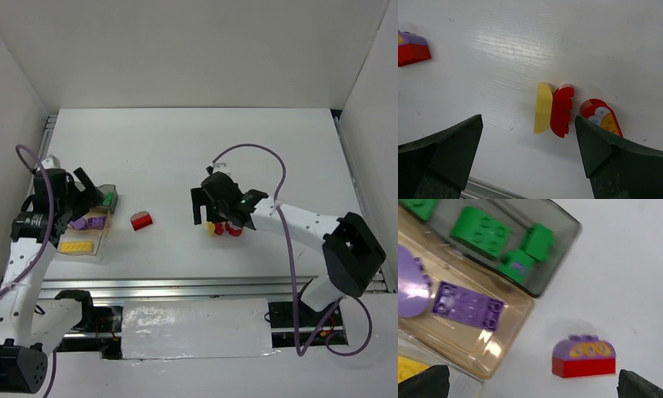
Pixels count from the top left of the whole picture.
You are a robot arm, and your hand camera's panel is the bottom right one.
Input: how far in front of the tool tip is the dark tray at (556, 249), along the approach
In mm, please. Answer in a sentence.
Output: The forward offset of the dark tray at (556, 249) from the gripper's fingertips along the tool axis is 170 mm.
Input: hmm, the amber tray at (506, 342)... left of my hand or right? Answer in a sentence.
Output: Relative to the gripper, the amber tray at (506, 342) is on the left.
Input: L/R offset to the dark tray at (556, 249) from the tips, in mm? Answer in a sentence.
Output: The lateral move that lines the hand up with the dark tray at (556, 249) is 16 mm to the right.
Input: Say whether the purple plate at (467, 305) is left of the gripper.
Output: Yes.
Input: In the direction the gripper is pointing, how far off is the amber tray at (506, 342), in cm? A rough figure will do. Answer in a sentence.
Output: The gripper's remaining advance to be level with the amber tray at (506, 342) is 9 cm.
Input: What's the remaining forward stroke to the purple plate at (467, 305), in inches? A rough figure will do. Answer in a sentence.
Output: Moving straight along its axis, the tool tip reaches the level of the purple plate at (467, 305) after 5 in.
